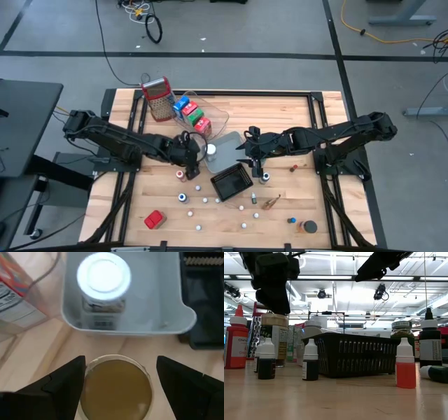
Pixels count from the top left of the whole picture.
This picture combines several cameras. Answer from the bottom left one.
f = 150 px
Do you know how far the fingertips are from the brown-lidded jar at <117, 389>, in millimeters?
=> 20
